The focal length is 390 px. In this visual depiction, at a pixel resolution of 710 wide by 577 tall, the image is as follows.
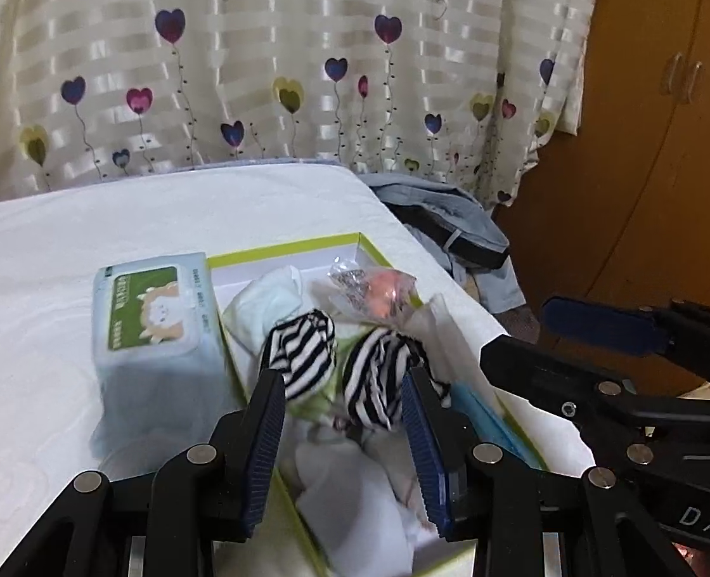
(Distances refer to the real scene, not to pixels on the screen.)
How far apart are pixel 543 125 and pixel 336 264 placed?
29.65 inches

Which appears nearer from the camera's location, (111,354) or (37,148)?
(111,354)

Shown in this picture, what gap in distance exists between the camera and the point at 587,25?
2.128 feet

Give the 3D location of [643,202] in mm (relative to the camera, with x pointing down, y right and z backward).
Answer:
(-189, 659, -697)

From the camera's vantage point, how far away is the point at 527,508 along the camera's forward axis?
0.060 m

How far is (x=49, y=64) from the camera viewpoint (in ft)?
1.277

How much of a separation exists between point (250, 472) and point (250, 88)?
2.222 feet

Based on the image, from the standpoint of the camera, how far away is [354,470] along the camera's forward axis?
18.5 cm

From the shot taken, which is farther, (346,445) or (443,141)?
(443,141)

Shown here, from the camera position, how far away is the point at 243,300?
0.273 m

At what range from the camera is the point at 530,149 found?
33.91 inches

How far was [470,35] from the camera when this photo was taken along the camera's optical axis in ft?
2.298

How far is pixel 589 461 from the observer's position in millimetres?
250

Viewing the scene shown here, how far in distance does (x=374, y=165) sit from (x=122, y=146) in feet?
1.833

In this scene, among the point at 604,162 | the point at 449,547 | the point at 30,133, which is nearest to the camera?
the point at 449,547

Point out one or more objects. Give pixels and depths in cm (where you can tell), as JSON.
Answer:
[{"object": "heart-print curtain", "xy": [277, 7], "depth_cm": 53.7}, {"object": "green-rimmed box", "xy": [290, 248], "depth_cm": 34.6}, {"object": "wooden wardrobe", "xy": [690, 101]}]

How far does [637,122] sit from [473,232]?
496mm

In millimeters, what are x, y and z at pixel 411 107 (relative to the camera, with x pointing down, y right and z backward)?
(-400, 129, -795)
